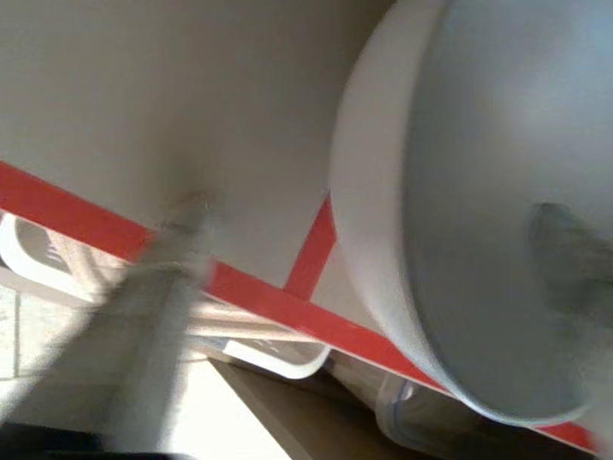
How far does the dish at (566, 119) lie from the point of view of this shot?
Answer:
Roughly 14.3 cm.
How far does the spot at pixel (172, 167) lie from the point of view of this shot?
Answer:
Roughly 12.2 cm.
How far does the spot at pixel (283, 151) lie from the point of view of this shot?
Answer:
Roughly 13.6 cm.
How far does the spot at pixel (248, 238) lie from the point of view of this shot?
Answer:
Roughly 13.5 cm.
